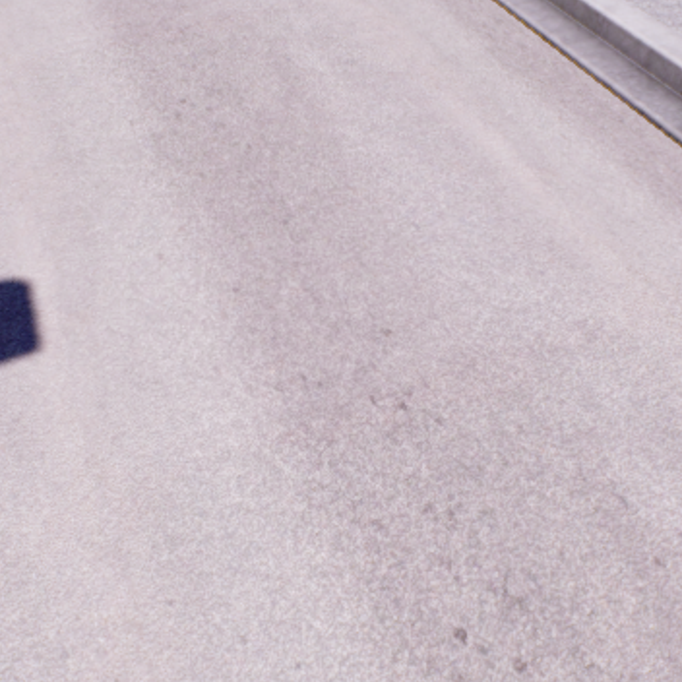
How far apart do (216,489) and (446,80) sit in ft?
14.6

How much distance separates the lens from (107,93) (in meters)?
5.83

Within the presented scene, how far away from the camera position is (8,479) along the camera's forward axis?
3.39 m

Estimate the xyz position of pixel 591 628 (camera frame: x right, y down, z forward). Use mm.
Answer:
(1188, 1380, 2972)

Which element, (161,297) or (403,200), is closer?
(161,297)

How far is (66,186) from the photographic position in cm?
499

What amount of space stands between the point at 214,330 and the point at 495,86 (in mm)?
3657

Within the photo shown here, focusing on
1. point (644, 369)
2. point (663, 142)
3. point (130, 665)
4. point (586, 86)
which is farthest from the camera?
point (586, 86)

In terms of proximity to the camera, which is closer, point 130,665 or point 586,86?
point 130,665

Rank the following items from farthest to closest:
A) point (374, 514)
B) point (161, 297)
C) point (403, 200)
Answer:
point (403, 200) > point (161, 297) > point (374, 514)

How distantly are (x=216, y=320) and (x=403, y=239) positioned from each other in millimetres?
1514

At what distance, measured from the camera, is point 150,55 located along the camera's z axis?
6262 mm

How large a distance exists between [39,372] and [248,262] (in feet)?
5.24

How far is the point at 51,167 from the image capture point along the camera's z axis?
5.15m

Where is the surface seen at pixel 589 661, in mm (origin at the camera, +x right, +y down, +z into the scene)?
(1147, 1494, 2882)

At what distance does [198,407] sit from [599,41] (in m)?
5.29

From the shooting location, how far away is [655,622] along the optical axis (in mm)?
2995

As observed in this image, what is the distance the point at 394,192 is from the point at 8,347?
303 cm

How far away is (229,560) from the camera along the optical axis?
313 cm

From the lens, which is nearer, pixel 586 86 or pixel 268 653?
pixel 268 653

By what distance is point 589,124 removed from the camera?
550cm

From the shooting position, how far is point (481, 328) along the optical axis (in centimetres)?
411

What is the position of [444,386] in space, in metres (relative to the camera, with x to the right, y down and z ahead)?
(0.62, 0.29, 3.82)
